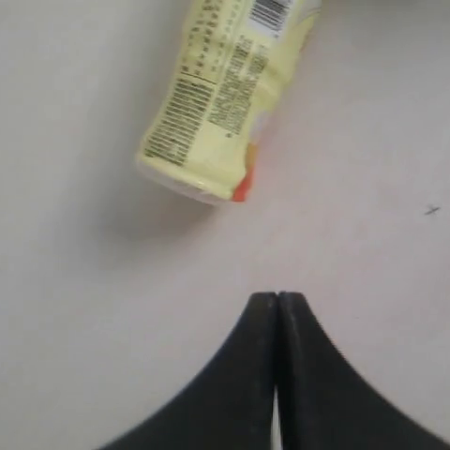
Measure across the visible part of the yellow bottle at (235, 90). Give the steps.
Physical size ≈ 5.6 cm
Edges: (174, 67), (275, 106)
Size in the image = √((275 − 174)² + (106 − 67)²) = 108 px
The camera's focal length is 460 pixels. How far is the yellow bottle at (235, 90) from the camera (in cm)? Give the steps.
Depth = focal length × physical size ÷ size in the image = 460 × 5.6 ÷ 108 = 23.9 cm
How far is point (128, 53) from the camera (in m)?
0.29
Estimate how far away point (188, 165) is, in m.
0.23
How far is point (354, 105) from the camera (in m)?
0.29
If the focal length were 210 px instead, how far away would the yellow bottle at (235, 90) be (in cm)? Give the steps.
Depth = focal length × physical size ÷ size in the image = 210 × 5.6 ÷ 108 = 10.9 cm
